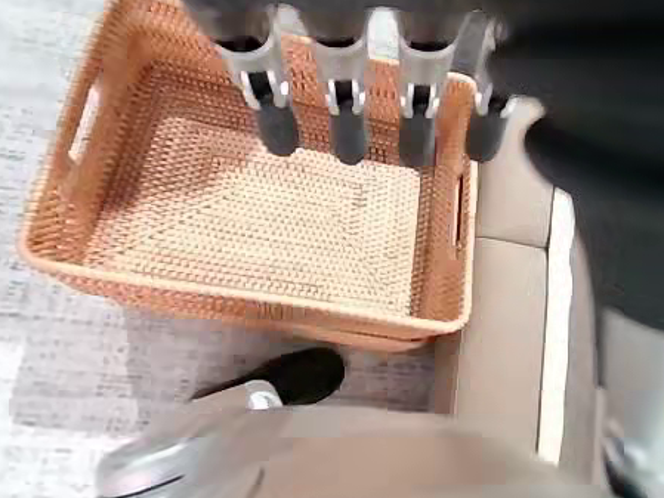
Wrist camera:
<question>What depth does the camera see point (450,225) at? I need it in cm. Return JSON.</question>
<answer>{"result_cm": 55.5}</answer>
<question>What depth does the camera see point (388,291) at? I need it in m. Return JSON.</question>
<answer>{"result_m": 0.590}</answer>
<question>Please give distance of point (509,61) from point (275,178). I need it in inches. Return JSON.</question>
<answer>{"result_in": 22.8}</answer>
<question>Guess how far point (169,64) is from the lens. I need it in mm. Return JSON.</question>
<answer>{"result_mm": 601}</answer>
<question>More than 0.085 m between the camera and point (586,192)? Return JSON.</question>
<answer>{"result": false}</answer>
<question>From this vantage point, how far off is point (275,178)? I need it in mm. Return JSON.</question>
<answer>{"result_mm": 629}</answer>
